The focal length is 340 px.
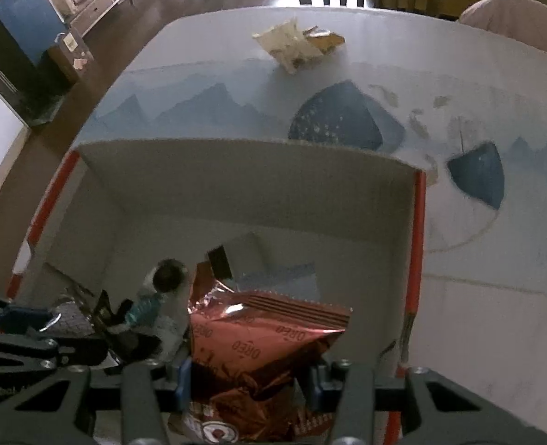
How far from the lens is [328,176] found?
228 millimetres

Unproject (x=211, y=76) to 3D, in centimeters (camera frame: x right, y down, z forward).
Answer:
(-8.0, -19.8, 43.0)

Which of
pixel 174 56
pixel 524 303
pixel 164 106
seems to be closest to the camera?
pixel 524 303

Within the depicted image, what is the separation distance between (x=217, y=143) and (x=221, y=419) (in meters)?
0.17

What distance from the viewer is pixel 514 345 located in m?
0.22

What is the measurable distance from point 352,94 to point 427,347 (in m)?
0.28

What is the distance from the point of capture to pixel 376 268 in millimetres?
268

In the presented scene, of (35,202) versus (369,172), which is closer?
(369,172)

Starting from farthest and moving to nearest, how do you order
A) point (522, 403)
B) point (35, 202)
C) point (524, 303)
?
point (35, 202), point (524, 303), point (522, 403)

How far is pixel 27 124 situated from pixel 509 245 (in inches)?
86.89

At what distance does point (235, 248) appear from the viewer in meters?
0.29

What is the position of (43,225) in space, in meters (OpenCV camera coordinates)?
(-0.179, -0.003, 0.228)

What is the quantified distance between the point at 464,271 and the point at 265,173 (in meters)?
0.18

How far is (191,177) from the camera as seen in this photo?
0.870 ft

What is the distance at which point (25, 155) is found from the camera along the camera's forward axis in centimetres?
155.3

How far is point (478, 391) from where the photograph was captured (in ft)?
0.70

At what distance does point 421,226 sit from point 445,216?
132 millimetres

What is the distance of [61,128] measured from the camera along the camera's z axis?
1601mm

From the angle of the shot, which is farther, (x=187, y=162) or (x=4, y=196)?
(x=4, y=196)

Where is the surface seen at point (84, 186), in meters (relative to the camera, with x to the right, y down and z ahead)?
(-0.163, -0.035, 0.268)

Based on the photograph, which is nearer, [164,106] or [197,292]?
[197,292]

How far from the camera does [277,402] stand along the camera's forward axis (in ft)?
0.36

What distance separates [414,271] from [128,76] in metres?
0.49
